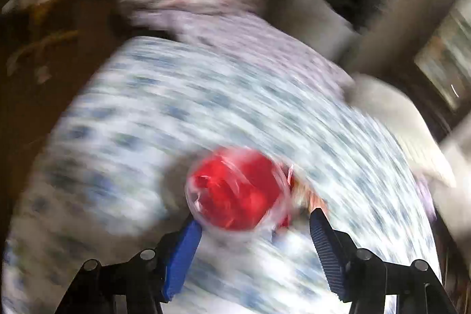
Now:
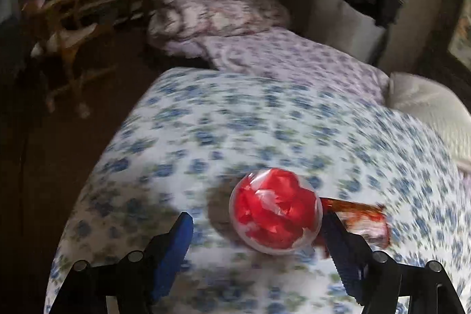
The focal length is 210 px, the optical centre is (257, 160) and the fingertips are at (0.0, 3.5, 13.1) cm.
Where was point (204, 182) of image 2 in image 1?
[171, 158]
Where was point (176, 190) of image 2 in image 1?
[140, 163]
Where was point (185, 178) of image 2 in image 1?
[150, 150]
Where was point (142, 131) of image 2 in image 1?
[109, 97]
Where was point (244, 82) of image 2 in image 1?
[216, 60]
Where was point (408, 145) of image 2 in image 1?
[369, 144]
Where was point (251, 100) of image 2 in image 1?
[222, 78]
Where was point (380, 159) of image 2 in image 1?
[341, 153]
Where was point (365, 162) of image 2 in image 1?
[328, 153]
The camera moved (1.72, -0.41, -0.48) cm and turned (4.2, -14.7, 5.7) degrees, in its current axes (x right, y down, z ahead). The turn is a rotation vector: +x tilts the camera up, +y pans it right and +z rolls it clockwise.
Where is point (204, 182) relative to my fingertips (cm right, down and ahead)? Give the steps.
In image 1: (171, 158)
Lens distortion: too large to triangulate
Estimated depth: about 15.7 cm
Right of the camera = (x - centre x) * depth / focal length = (204 - 257) * 15.7 / 210 = -4.0 cm
Down from the camera = (y - centre y) * depth / focal length = (182 - 160) * 15.7 / 210 = 1.6 cm
From the fingertips = (right, down, depth) - fingertips = (-4.0, 1.6, 15.7) - (0.0, 3.5, 13.1) = (-4.0, -1.9, 2.6) cm
Between the fingers? no
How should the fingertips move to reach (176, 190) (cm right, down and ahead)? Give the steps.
In image 1: (140, 163)
Lens distortion: too large to triangulate
Estimated depth: about 14.8 cm
Right of the camera: about -6.1 cm
Down from the camera: about 2.3 cm
From the fingertips = (right, down, depth) - fingertips = (-6.1, 2.3, 14.8) - (0.0, 3.5, 13.1) = (-6.1, -1.2, 1.7) cm
Between the fingers? no
